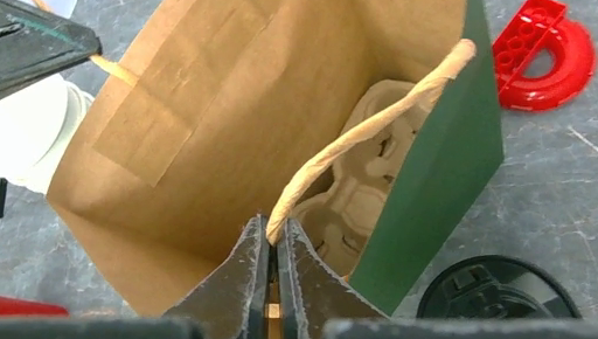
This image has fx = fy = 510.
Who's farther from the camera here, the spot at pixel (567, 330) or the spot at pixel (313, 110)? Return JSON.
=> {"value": "spot at pixel (313, 110)"}
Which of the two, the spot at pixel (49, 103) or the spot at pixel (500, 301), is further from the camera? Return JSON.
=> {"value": "spot at pixel (49, 103)"}
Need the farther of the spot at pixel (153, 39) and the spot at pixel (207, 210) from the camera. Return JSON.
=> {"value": "spot at pixel (207, 210)"}
